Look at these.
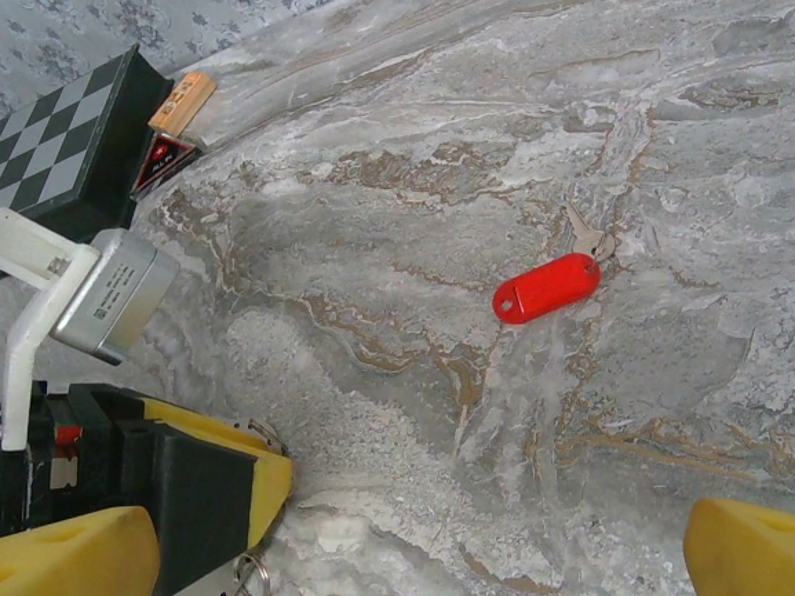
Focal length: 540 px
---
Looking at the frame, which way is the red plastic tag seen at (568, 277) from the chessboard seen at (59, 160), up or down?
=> down
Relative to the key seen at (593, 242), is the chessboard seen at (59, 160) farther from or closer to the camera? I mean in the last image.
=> farther
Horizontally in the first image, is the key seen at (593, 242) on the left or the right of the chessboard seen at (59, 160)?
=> right
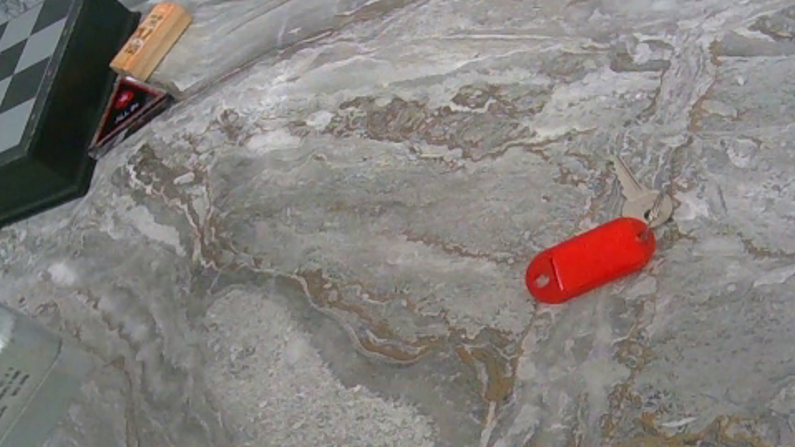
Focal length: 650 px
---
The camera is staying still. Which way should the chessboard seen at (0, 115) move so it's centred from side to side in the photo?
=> right
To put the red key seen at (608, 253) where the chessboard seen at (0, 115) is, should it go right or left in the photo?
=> left
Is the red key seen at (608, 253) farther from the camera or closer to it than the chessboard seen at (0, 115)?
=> closer
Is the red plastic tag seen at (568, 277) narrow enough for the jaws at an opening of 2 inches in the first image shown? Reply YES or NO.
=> YES
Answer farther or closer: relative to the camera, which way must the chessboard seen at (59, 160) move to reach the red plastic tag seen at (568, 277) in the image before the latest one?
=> closer
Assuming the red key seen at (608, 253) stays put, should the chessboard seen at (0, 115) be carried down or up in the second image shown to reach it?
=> down
